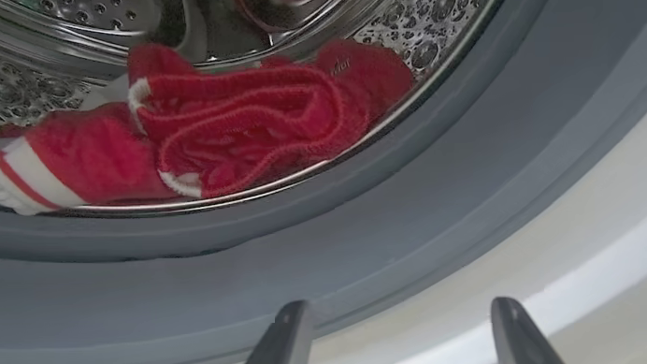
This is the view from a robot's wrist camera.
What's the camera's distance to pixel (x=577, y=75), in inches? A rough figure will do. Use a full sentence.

The camera sees pixel (x=577, y=75) at a depth of 4 in.

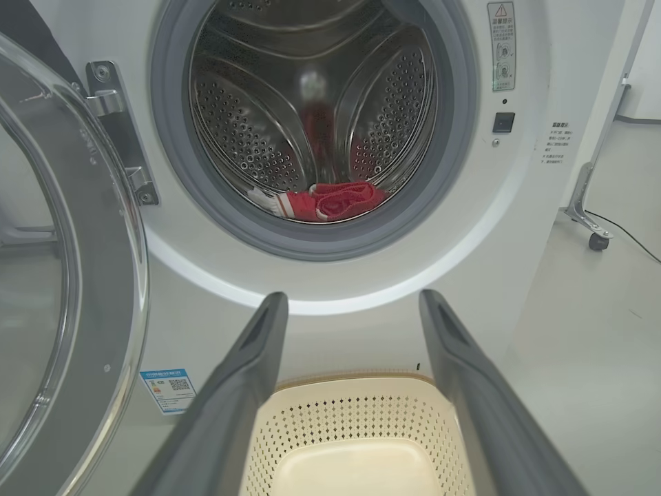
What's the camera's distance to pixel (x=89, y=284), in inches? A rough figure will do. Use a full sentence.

The camera sees pixel (x=89, y=284) at a depth of 10 in.

